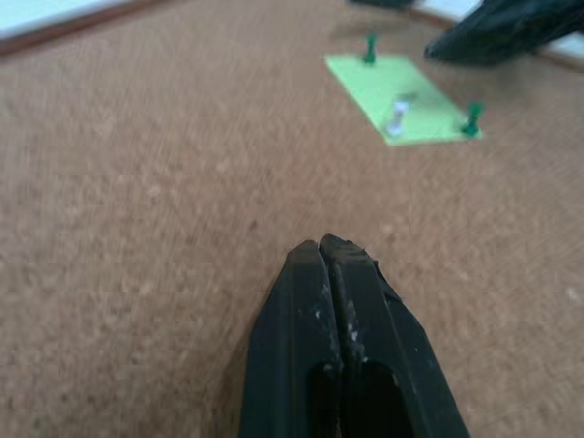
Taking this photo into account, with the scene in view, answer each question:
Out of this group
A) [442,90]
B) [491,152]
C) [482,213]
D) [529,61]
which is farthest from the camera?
[529,61]

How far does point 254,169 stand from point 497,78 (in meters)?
0.163

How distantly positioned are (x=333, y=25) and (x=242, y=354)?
0.704 ft

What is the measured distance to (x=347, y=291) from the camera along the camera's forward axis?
71mm

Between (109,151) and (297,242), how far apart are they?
7.6cm

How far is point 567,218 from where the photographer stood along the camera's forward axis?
0.429 ft

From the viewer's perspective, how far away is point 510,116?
17.6 centimetres

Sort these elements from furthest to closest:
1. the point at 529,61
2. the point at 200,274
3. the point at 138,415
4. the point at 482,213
1. the point at 529,61
2. the point at 482,213
3. the point at 200,274
4. the point at 138,415

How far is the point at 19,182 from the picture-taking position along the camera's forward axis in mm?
114

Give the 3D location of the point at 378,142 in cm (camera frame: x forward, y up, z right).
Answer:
(14.9, 3.2, 3.5)

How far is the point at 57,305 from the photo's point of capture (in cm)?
8.9

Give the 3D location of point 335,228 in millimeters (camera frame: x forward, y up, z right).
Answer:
(115, -2, 14)

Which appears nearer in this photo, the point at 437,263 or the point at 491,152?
the point at 437,263

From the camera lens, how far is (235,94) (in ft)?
0.528

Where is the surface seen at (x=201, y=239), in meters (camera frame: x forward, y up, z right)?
(0.107, -0.005, -0.027)

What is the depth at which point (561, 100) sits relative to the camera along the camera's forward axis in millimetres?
193

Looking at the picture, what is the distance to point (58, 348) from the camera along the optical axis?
8.2cm

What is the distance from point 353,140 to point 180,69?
0.297ft

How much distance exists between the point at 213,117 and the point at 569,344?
0.463 feet

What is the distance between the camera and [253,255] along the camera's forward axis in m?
0.105

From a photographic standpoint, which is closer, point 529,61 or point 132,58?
point 132,58

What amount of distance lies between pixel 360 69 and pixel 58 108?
14.2cm
